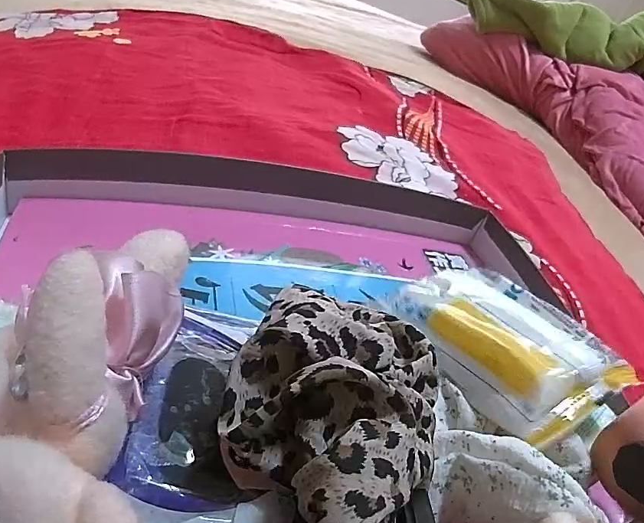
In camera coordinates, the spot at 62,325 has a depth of 8.0 cm.
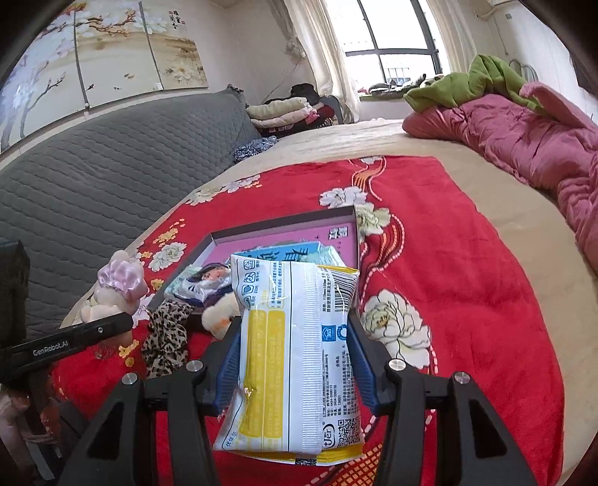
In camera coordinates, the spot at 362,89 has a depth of 226.0 cm.
